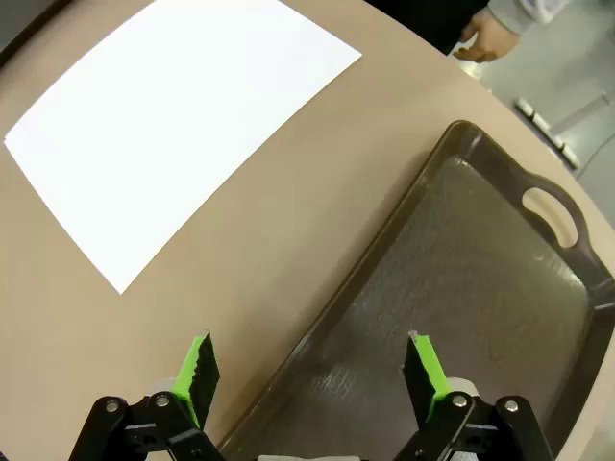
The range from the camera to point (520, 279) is 27.9 centimetres.
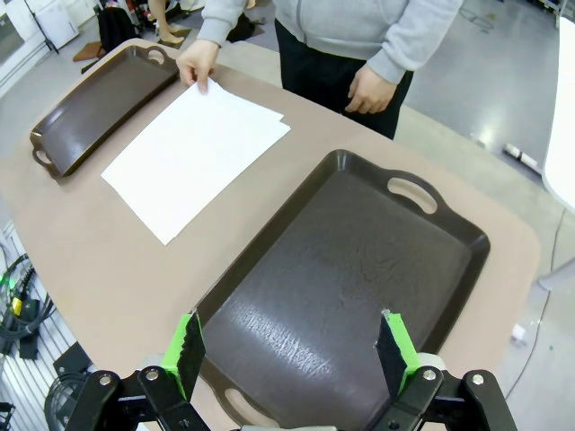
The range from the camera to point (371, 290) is 42.4 centimetres.
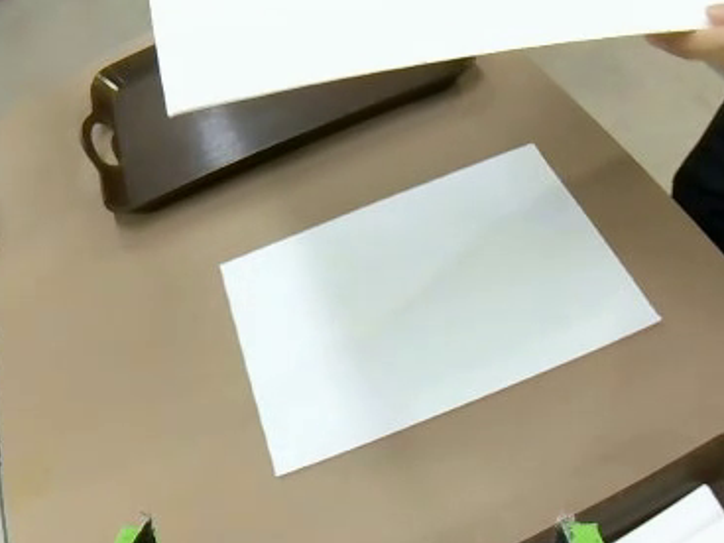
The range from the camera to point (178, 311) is 58.6 centimetres.
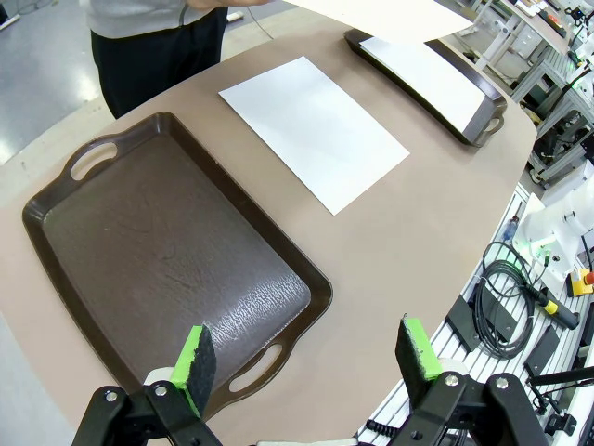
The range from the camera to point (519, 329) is 66.0 centimetres.
